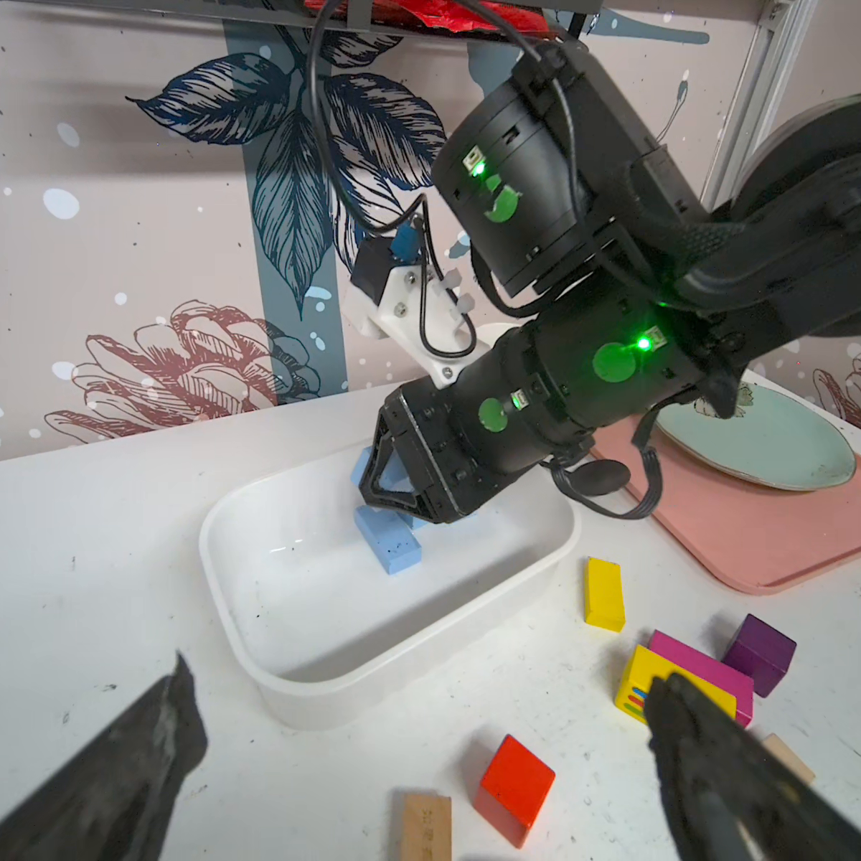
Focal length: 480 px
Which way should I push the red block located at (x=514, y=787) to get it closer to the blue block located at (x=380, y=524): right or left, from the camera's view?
left
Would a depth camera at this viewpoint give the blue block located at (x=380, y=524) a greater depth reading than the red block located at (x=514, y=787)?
yes
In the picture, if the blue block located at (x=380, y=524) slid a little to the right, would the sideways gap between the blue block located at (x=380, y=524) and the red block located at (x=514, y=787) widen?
no
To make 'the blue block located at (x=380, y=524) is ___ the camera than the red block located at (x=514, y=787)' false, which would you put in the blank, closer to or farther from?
closer to
